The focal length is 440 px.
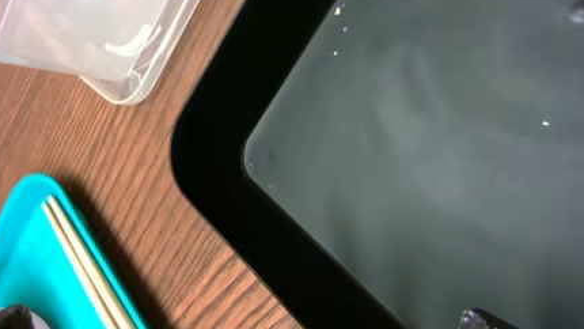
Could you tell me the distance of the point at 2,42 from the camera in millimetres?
180

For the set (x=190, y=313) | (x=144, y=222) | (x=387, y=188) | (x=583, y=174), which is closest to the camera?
(x=583, y=174)

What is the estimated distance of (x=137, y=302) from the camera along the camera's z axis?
25.3cm

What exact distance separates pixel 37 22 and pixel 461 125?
18.6 cm

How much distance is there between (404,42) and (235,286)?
13.7 cm

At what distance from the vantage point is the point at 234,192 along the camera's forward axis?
20.2 cm

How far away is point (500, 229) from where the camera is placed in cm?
16.5

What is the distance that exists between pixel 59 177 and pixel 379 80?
23.7 centimetres

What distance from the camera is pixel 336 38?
0.20 metres

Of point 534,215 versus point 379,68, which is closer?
point 534,215

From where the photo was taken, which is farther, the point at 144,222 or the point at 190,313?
the point at 144,222

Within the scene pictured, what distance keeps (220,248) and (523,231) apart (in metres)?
0.14

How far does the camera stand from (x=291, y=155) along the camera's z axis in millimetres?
207

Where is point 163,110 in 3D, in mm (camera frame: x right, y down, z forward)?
(-76, -32, 253)

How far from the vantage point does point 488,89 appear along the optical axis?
17.0 centimetres

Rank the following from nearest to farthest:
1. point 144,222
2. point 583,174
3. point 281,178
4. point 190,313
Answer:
1. point 583,174
2. point 281,178
3. point 190,313
4. point 144,222

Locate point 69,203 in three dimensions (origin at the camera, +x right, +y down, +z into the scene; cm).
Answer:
(-14.3, 2.5, 27.0)

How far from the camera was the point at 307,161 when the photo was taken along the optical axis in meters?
0.20

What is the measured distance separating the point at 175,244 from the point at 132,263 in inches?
1.52

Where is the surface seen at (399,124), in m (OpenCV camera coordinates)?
(0.043, -0.016, 0.185)

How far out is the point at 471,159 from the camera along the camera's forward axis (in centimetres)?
17.1

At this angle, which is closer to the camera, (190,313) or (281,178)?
(281,178)

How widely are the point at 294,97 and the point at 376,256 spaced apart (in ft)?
0.26
